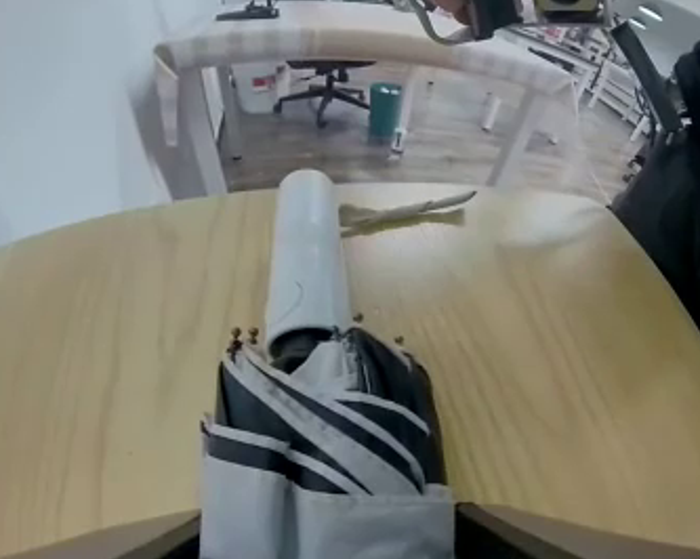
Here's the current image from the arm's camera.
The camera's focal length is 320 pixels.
the spot at pixel (259, 116) depth from viewpoint - 76.4 in
range the spot at pixel (444, 188) to the spot at pixel (476, 419) - 7.0 in
Distance (the spot at pixel (312, 192), the spot at pixel (629, 419)) - 7.9 in
more distant: the spot at pixel (312, 192) or the spot at pixel (486, 150) - The spot at pixel (486, 150)
deeper object, the spot at pixel (444, 188) vs the spot at pixel (476, 419) - The spot at pixel (444, 188)
Euclidean distance the spot at pixel (486, 150) to the spot at pixel (259, 116) - 55.2 in
